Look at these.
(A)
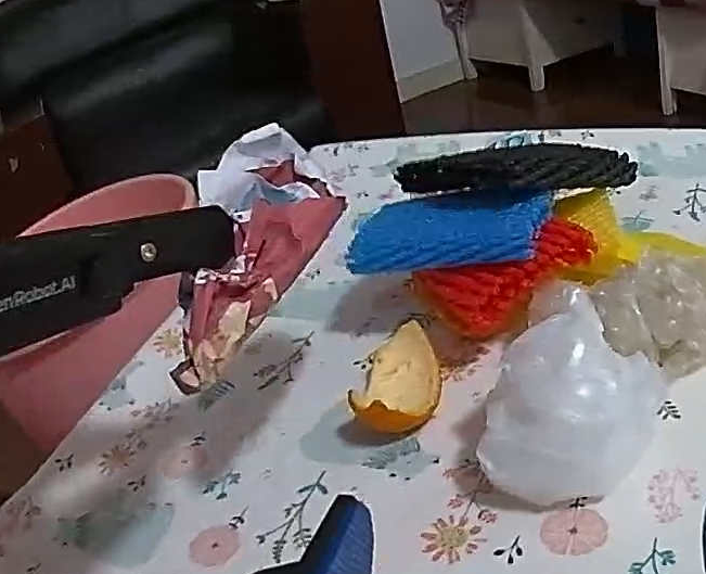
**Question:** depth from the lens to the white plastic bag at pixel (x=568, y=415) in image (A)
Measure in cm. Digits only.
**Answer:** 19.1

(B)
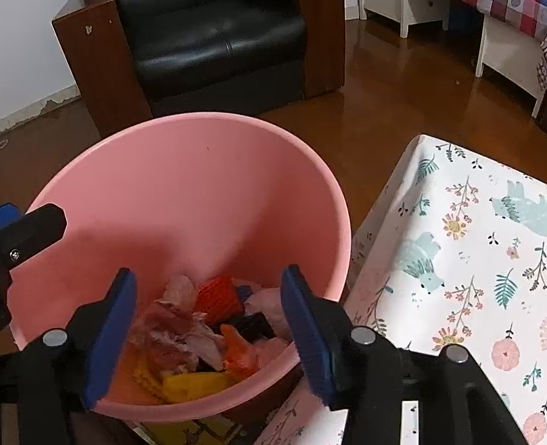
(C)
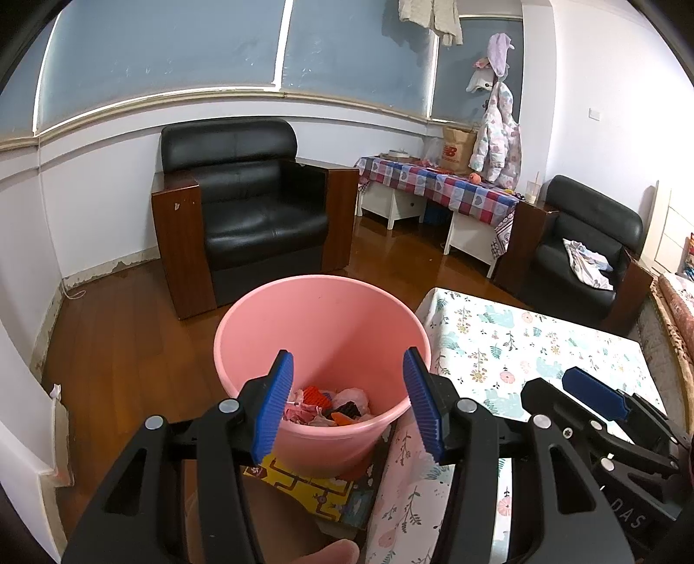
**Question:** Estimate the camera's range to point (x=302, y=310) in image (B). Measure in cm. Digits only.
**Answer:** 9.8

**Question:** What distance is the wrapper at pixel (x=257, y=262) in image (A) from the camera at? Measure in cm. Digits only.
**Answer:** 21.3

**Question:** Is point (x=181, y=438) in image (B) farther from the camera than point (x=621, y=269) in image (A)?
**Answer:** yep

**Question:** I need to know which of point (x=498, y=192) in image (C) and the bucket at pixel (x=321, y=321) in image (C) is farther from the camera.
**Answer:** point (x=498, y=192) in image (C)

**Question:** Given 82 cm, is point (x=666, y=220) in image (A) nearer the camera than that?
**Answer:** yep

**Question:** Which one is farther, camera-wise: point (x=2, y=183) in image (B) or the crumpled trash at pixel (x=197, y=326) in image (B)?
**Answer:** point (x=2, y=183) in image (B)

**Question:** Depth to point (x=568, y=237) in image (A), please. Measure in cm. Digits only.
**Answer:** 26.7

